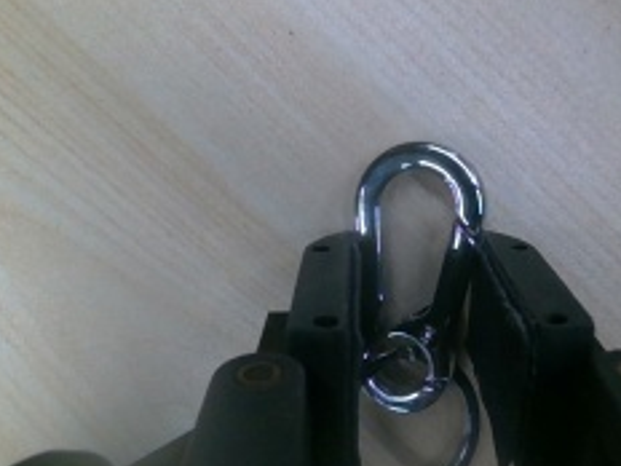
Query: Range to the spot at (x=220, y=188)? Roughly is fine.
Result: 11 cm
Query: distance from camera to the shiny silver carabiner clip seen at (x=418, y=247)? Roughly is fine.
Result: 10 cm
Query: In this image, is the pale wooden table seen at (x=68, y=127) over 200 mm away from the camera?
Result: no
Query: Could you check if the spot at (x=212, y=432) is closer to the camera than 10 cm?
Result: yes
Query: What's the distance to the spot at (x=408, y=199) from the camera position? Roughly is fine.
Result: 11 cm
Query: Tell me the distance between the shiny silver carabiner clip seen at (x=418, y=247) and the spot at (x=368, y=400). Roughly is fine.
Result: 3 cm
